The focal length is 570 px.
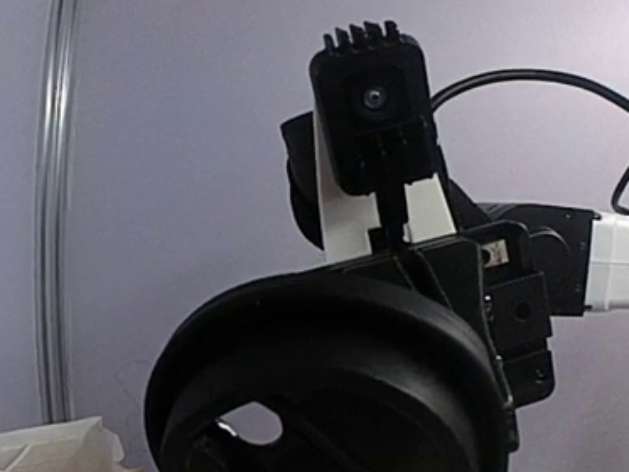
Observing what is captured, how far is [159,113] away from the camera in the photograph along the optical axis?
0.696 metres

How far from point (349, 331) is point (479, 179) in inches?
20.10

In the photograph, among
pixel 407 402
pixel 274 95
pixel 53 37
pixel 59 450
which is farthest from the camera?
pixel 53 37

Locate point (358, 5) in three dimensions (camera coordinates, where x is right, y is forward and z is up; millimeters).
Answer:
(50, 618, 265)

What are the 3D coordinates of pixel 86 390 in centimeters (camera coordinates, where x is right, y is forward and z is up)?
(-32.6, 74.9, -21.8)

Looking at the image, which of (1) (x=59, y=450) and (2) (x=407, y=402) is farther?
(1) (x=59, y=450)

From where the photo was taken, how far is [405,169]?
0.614 feet

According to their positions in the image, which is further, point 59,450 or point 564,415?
point 564,415

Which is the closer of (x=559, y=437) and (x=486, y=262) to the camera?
(x=486, y=262)

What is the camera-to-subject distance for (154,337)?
2.338ft

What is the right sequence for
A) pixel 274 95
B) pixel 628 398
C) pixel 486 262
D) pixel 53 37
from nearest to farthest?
pixel 486 262, pixel 628 398, pixel 274 95, pixel 53 37

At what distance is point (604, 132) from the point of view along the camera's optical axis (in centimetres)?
54.7

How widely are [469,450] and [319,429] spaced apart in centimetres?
3.1

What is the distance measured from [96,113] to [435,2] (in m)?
0.459

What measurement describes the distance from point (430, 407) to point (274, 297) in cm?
3.8

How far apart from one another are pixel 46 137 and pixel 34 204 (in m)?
0.094

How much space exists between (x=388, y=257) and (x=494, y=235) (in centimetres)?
5.2

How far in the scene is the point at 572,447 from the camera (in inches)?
22.22

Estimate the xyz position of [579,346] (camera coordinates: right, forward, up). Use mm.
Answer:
(285, 560, -118)

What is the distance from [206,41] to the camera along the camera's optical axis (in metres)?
0.674

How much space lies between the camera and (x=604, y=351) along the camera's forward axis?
21.74 inches

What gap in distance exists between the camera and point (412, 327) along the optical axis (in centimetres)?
10.8

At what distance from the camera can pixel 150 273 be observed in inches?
27.92
